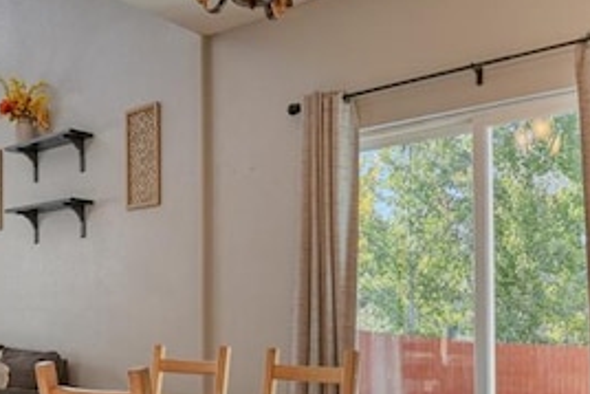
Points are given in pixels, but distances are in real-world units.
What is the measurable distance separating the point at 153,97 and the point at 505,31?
217 cm

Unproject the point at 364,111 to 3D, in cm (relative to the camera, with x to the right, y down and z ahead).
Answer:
(33, -41, 365)

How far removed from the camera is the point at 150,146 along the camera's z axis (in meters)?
4.43

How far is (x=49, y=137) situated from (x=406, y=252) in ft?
9.10

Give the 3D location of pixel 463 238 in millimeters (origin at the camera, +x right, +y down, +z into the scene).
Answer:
(766, 209, 3350)

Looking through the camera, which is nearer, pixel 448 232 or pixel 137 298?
pixel 448 232

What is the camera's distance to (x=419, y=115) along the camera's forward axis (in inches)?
137

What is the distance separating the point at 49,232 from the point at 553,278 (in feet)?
11.5

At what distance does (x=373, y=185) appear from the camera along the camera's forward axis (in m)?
3.68

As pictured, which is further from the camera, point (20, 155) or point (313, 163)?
point (20, 155)

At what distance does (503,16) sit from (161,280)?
234 cm

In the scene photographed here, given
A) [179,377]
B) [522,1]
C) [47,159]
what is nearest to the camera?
[522,1]

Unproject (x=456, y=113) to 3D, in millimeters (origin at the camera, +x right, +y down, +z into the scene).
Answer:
(722, -362, 3393)

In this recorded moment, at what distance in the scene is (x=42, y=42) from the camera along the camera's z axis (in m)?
5.30

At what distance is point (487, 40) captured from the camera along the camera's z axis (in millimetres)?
3333

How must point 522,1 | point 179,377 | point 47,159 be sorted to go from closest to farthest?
point 522,1 < point 179,377 < point 47,159

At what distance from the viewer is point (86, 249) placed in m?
4.75

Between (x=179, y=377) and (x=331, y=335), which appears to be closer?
(x=331, y=335)

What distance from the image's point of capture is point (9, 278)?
17.3ft

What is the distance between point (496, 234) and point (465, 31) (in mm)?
927

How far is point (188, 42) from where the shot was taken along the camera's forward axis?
4.35 metres

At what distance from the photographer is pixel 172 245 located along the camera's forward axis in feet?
13.9

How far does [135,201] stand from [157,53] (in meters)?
0.93
